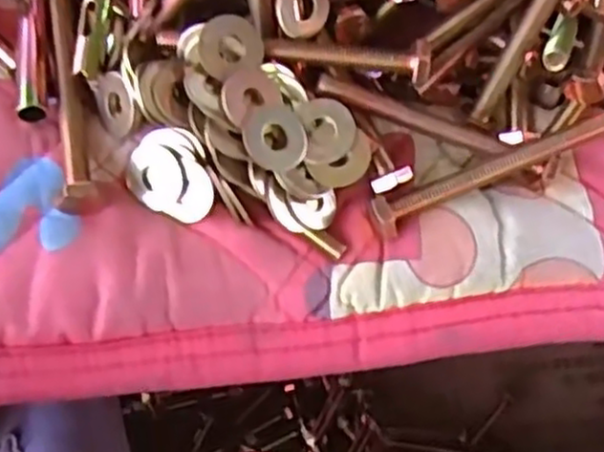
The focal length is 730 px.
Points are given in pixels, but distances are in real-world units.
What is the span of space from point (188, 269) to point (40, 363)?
6.2cm

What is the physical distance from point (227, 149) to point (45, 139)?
7.4cm

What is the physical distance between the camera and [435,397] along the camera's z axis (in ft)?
2.338

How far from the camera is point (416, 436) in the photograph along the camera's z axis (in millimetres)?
685

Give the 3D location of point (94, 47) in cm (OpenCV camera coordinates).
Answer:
(-8.0, -6.9, 27.9)

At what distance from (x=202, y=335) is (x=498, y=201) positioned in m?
0.129

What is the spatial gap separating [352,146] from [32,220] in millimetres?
122

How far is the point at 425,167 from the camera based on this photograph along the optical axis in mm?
304

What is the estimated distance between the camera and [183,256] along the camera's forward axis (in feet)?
0.885

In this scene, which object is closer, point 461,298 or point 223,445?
point 461,298

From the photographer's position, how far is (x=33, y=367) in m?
0.261

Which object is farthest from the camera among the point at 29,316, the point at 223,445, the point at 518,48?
the point at 223,445

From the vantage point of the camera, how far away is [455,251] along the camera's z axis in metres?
0.277

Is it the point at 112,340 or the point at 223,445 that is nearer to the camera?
the point at 112,340

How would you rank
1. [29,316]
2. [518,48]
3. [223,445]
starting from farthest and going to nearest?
[223,445], [518,48], [29,316]

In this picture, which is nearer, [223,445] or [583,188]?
[583,188]

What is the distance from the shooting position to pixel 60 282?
26.0 cm

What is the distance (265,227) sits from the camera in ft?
0.916

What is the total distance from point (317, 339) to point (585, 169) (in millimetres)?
136

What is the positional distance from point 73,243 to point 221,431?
0.425m

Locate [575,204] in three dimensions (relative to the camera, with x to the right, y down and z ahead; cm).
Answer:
(11.2, -0.9, 29.9)

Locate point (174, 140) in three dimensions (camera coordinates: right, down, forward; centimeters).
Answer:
(-4.8, -3.2, 27.5)

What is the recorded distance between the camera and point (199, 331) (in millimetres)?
269
